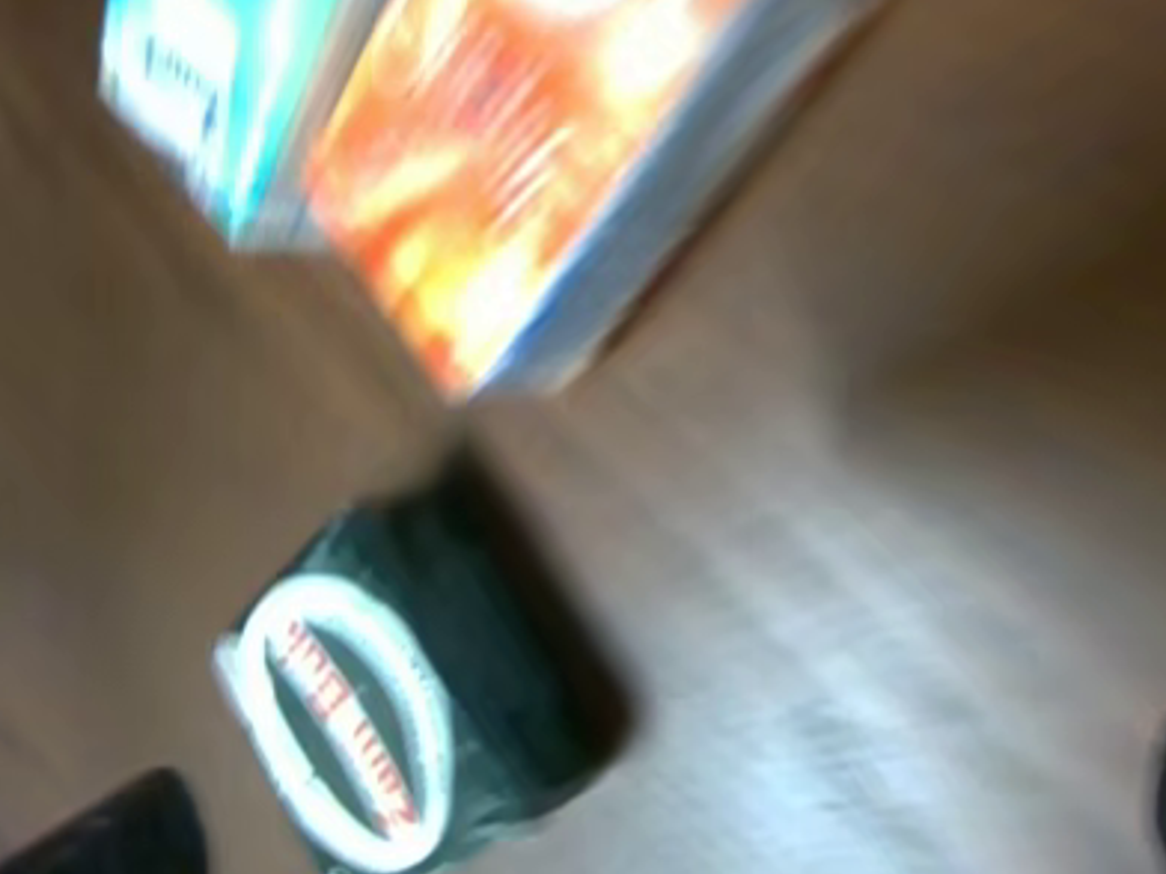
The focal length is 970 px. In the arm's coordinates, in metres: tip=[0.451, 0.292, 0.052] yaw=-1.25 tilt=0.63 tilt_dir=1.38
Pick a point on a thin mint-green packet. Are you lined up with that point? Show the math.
Thin mint-green packet: at (236, 22)
Where the gripper would land if lowered vertically: (864, 654)
Error right in the picture ≈ -0.091 m
Error up in the picture ≈ 0.095 m
Picture right, in the arm's axes = (cos(yaw), sin(yaw)) = (cos(-1.25), sin(-1.25)) = (0.315, -0.949)
Picture up, in the arm's axes = (-sin(yaw), cos(yaw)) = (0.949, 0.315)
Move = error right · picture right + error up · picture up = -0.091 · (0.315, -0.949) + 0.095 · (0.949, 0.315) = (0.061, 0.116) m
Goal = tip + move = (0.451, 0.292) + (0.061, 0.116) = (0.512, 0.408) m
Length of the move = √(0.061² + 0.116²) = 0.131 m
Lined up (within 0.02 m)? 0.131 ≥ 0.02, so no
